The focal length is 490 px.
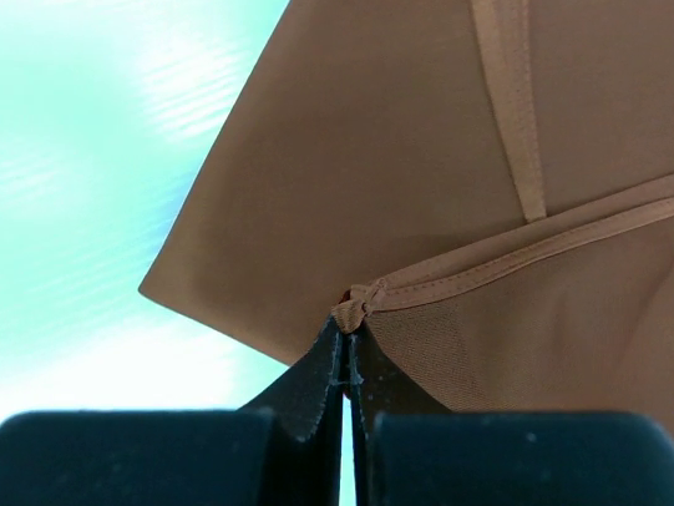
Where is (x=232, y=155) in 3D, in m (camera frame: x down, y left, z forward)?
(-0.036, 0.039, 0.182)

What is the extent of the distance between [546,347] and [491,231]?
5.3cm

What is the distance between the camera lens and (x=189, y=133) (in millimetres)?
180

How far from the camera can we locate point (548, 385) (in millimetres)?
199

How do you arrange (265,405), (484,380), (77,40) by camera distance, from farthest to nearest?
1. (484,380)
2. (77,40)
3. (265,405)

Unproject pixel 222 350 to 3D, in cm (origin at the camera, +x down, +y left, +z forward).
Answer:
(3.8, 4.5, 19.2)

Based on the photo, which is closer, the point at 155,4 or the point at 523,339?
the point at 155,4

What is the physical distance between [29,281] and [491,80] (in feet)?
0.626

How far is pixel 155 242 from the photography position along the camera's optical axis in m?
0.184

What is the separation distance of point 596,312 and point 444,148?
94 millimetres

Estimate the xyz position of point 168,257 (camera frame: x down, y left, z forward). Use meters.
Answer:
(0.002, 0.063, 0.184)

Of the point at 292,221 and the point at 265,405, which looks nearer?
the point at 265,405

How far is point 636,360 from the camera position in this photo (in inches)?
7.99

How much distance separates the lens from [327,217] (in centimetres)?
18.7

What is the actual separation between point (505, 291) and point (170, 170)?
0.452ft

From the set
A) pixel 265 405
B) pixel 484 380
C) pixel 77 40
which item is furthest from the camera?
pixel 484 380

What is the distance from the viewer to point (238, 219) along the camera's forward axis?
184 mm

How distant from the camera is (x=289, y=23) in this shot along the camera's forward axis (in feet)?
0.586

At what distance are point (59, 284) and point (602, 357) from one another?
0.717 feet

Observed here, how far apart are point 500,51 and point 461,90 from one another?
0.84 inches

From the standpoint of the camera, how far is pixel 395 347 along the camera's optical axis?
19.0 centimetres

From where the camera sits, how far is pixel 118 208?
0.596 feet

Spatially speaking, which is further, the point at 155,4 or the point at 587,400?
the point at 587,400
